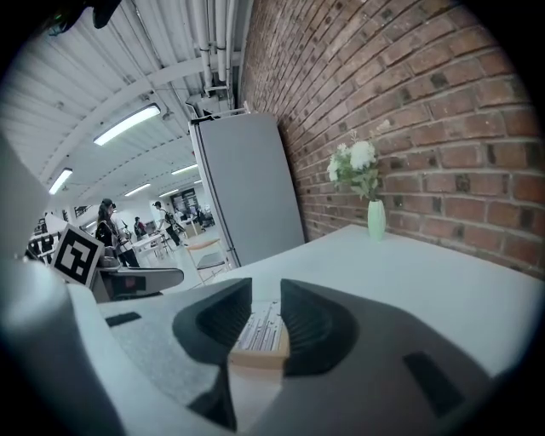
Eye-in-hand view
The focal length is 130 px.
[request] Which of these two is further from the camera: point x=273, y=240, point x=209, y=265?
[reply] point x=209, y=265
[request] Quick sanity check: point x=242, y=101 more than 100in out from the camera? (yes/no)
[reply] no
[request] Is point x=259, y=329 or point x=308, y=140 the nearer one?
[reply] point x=259, y=329
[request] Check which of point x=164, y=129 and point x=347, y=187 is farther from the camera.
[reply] point x=164, y=129
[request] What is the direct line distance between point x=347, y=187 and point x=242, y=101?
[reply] around 76.0in
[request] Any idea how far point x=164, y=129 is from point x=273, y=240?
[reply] around 125.6in
